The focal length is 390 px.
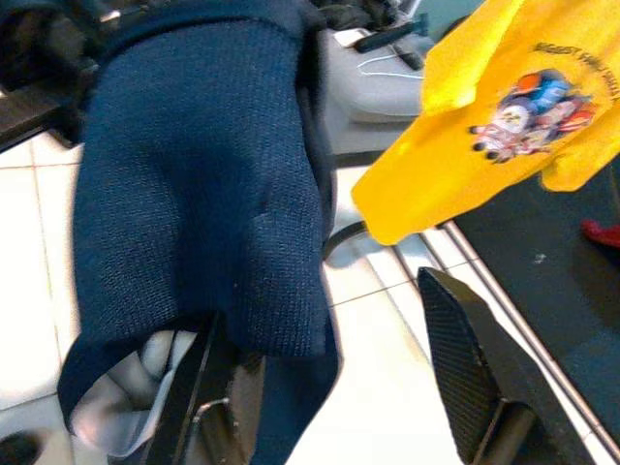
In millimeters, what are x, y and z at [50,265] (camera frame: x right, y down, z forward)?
(-548, 83, 834)

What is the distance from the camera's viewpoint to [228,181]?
0.092 meters

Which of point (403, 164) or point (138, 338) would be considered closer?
point (138, 338)

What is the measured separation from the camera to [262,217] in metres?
0.085

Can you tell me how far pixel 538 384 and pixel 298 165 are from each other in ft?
0.218

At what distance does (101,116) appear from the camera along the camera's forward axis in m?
0.107

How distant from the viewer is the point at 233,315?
0.270 feet

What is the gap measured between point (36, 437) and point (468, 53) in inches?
36.48

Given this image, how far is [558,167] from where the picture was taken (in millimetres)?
741

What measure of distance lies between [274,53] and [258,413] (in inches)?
3.40

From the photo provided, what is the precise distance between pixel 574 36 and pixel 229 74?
67.1cm

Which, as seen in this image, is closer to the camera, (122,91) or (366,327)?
(122,91)

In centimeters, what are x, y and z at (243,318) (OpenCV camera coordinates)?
(-1.3, 1.9, 8.0)

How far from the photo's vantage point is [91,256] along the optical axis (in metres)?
0.097

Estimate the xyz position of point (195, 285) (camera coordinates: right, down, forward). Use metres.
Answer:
(-0.028, 0.014, 0.095)

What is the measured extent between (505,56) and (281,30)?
2.131 ft

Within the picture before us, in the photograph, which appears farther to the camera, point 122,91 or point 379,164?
point 379,164

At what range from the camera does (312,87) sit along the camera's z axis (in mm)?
116

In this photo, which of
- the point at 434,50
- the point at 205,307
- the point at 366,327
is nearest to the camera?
the point at 205,307

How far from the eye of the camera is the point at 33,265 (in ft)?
2.683

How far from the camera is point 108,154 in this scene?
0.332ft

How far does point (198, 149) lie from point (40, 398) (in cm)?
82.0

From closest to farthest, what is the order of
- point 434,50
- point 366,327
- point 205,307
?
point 205,307, point 434,50, point 366,327
